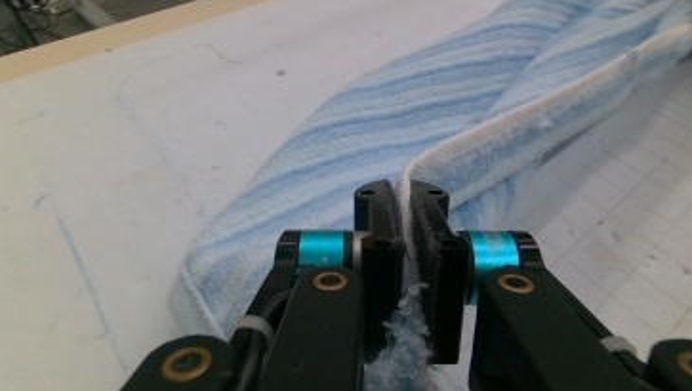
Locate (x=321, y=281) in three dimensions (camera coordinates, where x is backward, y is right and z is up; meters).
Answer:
(-0.073, -0.004, -0.015)

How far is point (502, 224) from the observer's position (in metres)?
0.192

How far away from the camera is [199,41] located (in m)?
0.295

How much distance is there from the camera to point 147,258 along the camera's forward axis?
0.181 meters

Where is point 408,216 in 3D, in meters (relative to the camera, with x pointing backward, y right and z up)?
(-0.104, 0.016, -0.005)

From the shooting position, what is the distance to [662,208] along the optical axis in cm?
20.0

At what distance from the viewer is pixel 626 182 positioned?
211mm

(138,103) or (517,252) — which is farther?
(138,103)

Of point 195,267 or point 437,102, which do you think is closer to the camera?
point 195,267

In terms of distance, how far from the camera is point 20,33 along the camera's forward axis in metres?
1.238

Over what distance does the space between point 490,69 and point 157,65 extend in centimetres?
21.3

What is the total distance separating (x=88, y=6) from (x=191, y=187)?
1.648 m

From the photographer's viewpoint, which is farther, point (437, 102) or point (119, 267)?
point (437, 102)

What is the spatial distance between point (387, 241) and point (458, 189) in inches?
3.96

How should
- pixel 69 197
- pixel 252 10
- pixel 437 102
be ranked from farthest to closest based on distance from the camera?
pixel 252 10 → pixel 437 102 → pixel 69 197

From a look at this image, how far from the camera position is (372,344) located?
3.39 inches

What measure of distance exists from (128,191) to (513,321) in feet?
0.643

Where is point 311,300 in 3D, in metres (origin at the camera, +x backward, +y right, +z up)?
(-0.067, -0.005, -0.017)

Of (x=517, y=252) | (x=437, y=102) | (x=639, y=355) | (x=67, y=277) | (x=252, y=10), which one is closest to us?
(x=517, y=252)

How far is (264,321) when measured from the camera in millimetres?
69

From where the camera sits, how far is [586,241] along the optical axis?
7.37 inches

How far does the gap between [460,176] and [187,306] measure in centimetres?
12.3

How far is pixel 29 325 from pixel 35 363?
17mm
